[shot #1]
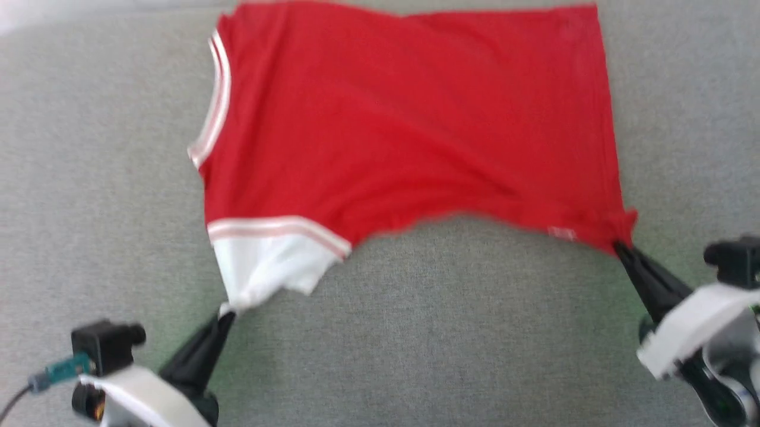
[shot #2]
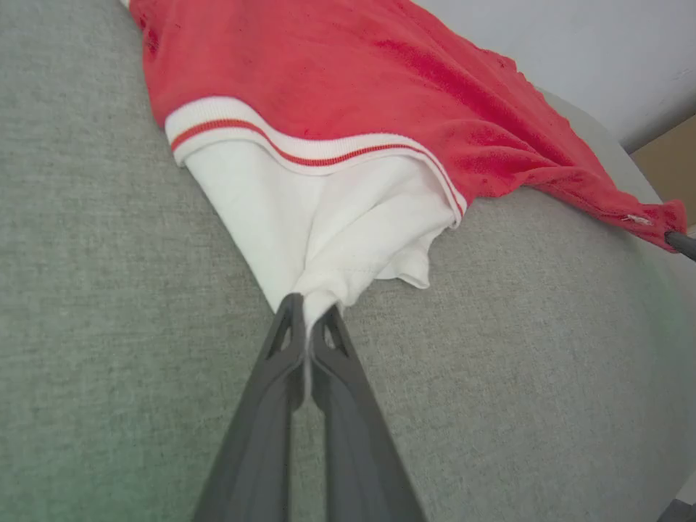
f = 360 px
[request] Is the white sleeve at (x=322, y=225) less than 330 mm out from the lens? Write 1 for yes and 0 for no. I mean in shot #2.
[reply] 1
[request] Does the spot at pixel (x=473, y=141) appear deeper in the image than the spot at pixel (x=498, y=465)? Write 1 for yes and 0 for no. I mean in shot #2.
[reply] 1
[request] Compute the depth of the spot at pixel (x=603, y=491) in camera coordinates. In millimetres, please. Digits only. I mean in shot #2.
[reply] 200
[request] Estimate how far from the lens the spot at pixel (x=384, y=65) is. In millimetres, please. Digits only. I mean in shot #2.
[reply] 219
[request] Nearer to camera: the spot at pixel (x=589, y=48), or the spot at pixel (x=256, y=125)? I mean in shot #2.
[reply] spot at pixel (x=256, y=125)
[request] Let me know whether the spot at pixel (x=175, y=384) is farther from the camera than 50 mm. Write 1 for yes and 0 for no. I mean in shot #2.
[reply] 1
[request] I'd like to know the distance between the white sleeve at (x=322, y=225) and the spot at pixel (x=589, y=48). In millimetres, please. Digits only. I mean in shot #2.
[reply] 822
